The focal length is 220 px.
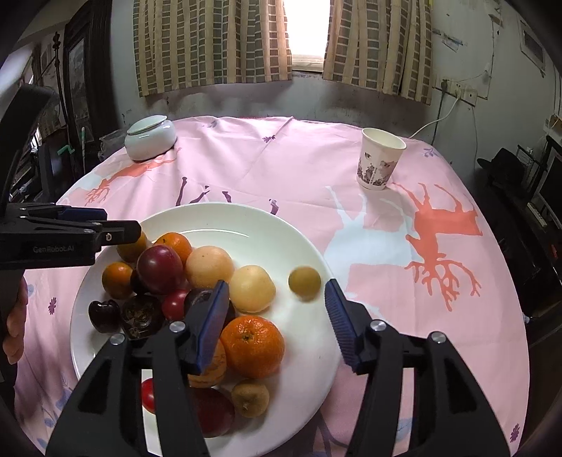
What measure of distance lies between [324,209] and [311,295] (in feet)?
0.47

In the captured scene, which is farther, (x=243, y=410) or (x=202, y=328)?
(x=243, y=410)

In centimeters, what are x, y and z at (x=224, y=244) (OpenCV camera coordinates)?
(-5.7, 1.6, 22.6)

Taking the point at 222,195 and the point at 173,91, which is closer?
the point at 222,195

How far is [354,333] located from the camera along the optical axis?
0.246 feet

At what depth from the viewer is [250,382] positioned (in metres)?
0.12

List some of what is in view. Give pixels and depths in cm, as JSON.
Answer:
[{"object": "printed paper cup", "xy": [379, 158], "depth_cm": 27.4}, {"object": "small blurred yellow-green fruit", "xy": [304, 283], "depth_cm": 16.8}, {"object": "orange mandarin", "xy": [252, 346], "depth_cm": 12.2}, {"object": "lidded pale ceramic jar", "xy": [151, 139], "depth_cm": 40.3}, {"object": "white plate", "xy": [218, 212], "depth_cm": 23.7}]

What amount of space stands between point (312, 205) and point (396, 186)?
0.516 ft

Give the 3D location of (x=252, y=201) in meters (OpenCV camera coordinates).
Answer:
(-0.035, -0.039, 0.298)

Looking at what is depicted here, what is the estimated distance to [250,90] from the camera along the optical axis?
0.92 metres

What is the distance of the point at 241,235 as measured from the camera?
8.98 inches

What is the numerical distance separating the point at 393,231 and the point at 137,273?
0.920 feet

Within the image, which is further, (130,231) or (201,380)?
(130,231)

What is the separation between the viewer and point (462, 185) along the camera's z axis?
0.33 meters

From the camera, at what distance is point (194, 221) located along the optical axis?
23.6 centimetres

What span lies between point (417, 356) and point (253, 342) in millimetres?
97

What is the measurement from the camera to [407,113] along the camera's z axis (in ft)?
2.53

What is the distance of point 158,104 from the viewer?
1044 mm
